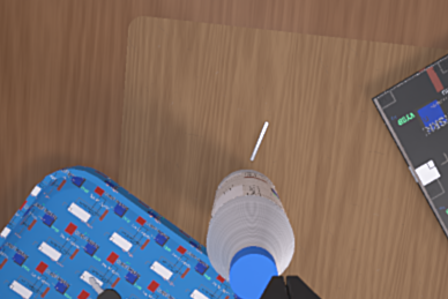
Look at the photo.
wrist cam: the spot at pixel (353, 44) above or below the jaws' center line, how far
(Unit: cm) up by 11.4 cm
Distance, please: fingertips to the key at (106, 298). (Unit: cm) 34.4 cm
Say whether the bottle at (248, 233) is less than 30 cm from the pincer tips. Reply YES or NO. YES
Work out whether, in its camera frame, the gripper shifts up or down to point straight at the driver bit at (259, 141). up
Would the tray at (112, 249) remain out ahead of the end effector after it moves 64 cm forward? Reply YES or NO. NO
If the gripper were to line up with the spot at pixel (144, 231), would it shift left or right? left
What lateral correction lines the TCP up with the tray at (112, 249)? (Unit: cm) left by 15.2 cm
